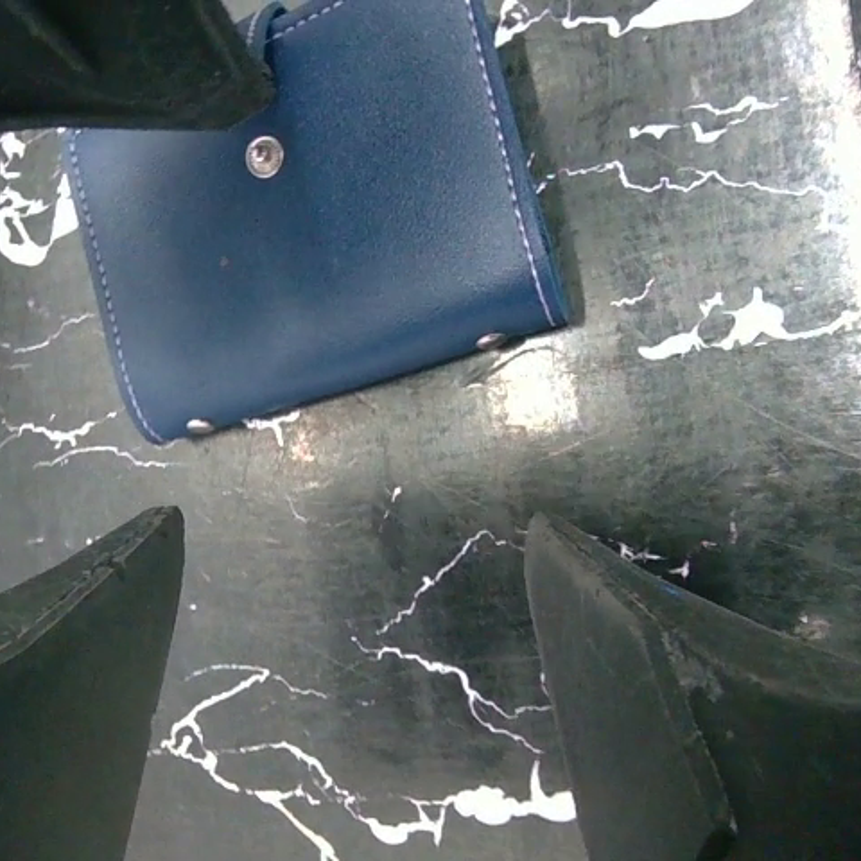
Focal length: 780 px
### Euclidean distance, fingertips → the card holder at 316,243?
About 61 mm.

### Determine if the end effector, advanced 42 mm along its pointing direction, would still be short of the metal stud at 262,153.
Yes.

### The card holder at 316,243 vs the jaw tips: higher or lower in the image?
Higher.

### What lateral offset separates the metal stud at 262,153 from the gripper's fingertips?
Left: 19 mm.

